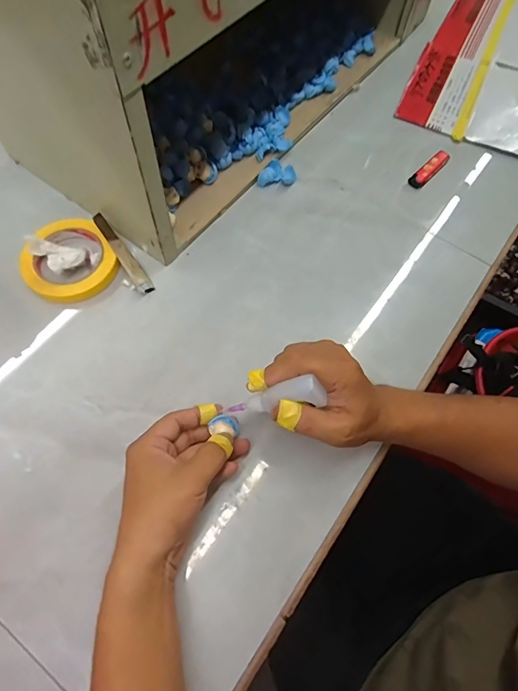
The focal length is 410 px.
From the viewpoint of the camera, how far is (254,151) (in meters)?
0.55

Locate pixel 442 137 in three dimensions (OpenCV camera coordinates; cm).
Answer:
(26.4, -30.0, 59.8)

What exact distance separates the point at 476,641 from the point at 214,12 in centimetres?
55.2

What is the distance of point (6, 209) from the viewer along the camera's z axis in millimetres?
530

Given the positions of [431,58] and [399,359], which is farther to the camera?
[431,58]

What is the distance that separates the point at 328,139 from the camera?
587 millimetres

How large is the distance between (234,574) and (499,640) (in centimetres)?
21.7

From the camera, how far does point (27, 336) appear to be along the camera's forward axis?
1.557 feet

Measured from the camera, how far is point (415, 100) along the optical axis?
2.040 feet

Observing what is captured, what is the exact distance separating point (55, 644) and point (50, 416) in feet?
0.65

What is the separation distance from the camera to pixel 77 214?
1.739 feet

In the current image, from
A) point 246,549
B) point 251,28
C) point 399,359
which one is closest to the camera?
point 246,549

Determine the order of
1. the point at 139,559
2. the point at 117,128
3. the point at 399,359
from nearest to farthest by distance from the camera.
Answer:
1. the point at 139,559
2. the point at 117,128
3. the point at 399,359

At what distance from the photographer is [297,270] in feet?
1.66

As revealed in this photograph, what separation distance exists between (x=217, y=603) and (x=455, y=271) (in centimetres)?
44.5

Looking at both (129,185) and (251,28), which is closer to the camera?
(129,185)

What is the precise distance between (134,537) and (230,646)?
0.437ft

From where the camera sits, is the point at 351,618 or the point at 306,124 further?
the point at 306,124

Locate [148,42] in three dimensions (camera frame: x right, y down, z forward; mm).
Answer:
(-80, -219, 299)

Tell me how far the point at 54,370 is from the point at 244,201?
1.011 ft

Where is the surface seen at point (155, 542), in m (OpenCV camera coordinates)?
(-0.077, 0.147, 0.308)

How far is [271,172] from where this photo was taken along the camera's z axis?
550mm

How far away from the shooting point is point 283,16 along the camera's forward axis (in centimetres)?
64.9
